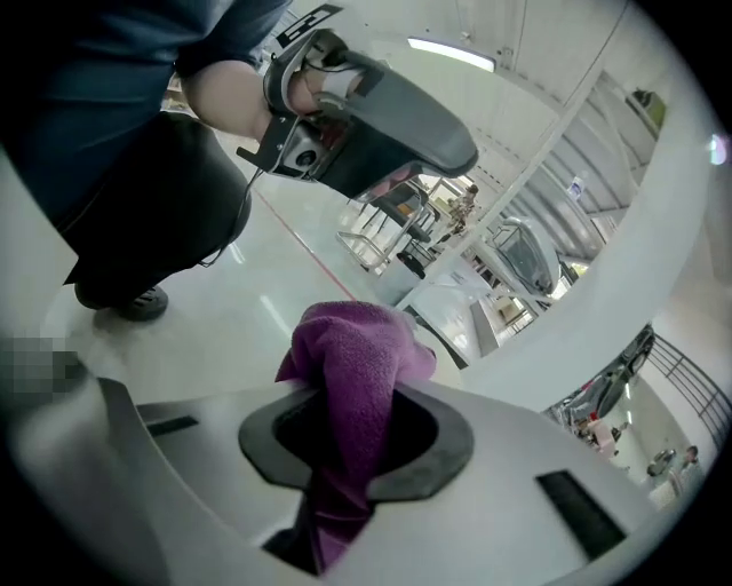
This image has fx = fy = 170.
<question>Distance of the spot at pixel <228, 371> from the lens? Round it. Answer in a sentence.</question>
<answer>The picture puts the spot at pixel <228, 371> at a depth of 36 cm.</answer>
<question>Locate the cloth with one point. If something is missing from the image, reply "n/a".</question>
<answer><349, 366></answer>
